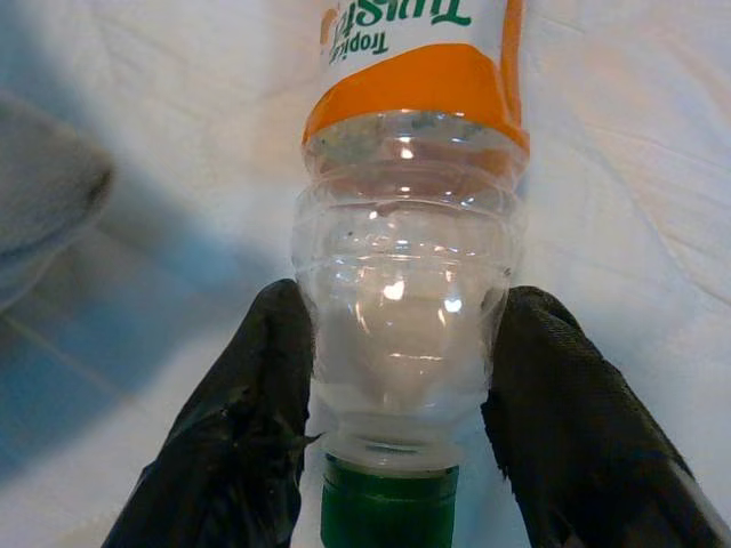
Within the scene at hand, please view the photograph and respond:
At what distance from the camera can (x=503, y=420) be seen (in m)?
0.084

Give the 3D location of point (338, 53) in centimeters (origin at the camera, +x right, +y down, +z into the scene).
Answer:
(-0.5, -4.5, 9.7)

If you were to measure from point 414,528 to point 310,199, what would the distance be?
0.070 meters

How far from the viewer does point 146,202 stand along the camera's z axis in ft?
0.444

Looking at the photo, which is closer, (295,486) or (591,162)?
(295,486)

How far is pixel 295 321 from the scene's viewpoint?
3.54 inches

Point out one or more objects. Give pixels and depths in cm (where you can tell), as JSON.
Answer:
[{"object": "white bed", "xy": [137, 172]}, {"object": "bottle", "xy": [404, 285], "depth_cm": 9.0}]

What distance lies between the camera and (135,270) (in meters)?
0.130

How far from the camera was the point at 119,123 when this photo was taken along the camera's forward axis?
0.143 meters

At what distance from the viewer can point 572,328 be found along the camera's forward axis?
0.082 metres

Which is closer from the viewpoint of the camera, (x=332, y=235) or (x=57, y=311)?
(x=332, y=235)

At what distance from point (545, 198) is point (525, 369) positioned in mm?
66

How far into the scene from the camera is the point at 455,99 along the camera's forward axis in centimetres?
8.7

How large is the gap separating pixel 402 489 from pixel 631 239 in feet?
0.295

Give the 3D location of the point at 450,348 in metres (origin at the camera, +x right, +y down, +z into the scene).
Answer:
(0.016, 0.015, 0.089)

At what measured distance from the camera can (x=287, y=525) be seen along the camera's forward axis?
0.071 meters

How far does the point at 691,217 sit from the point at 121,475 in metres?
0.165
